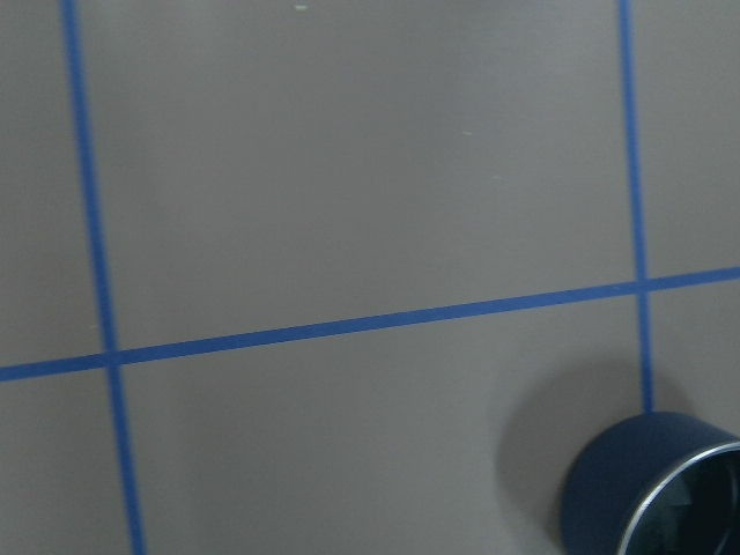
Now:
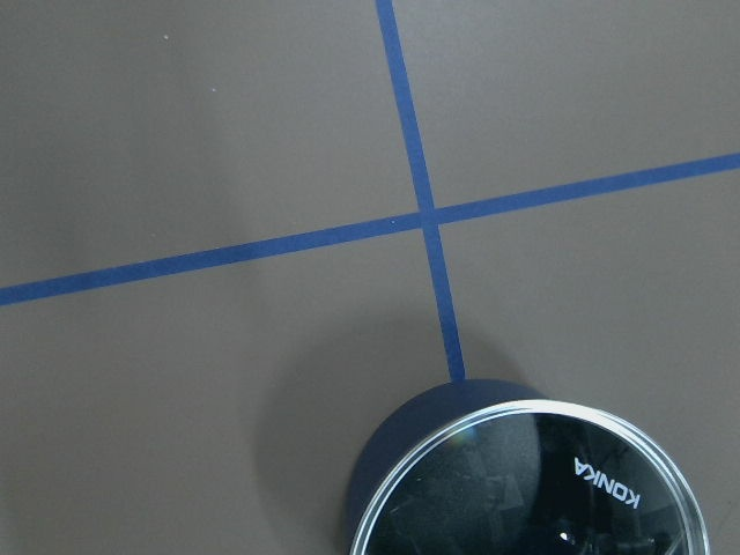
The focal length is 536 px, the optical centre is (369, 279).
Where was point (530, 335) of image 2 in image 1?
[703, 380]
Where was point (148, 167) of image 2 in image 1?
[439, 234]
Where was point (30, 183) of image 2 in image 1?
[350, 242]
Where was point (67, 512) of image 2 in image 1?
[356, 495]
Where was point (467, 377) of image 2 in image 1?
[654, 409]
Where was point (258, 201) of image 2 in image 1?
[518, 266]
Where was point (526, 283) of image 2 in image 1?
[706, 341]
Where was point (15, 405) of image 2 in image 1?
[325, 412]
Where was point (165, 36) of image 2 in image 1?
[461, 131]
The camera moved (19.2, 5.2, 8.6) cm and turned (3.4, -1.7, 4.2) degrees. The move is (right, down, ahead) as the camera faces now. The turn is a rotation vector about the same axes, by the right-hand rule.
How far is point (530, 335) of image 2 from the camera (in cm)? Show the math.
Same point in image 1: (703, 380)
Lens distortion: small
Without the rotation = (703, 380) rotated by (-3.4, 1.7, -4.2) degrees = (738, 389)
Disparity in x = 738 - 530 = 208 px
Pixels from centre = 738 - 369 = 369 px
Depth = (focal length * move right - pixels from centre * move ahead) / disparity = (536 * 19.2 - 369 * 8.6) / 208 = (10291.2 - 3173.4) / 208 = 7117.8 / 208 = 34.2 cm
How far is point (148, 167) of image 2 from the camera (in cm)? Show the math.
Same point in image 1: (439, 234)
Lens distortion: small
Without the rotation = (439, 234) rotated by (-3.4, 1.7, -4.2) degrees = (453, 260)
Disparity in x = 453 - 148 = 305 px
Pixels from centre = 453 - 369 = 84 px
Depth = (focal length * move right - pixels from centre * move ahead) / disparity = (536 * 19.2 - 84 * 8.6) / 305 = (10291.2 - 722.4) / 305 = 9568.8 / 305 = 31.4 cm
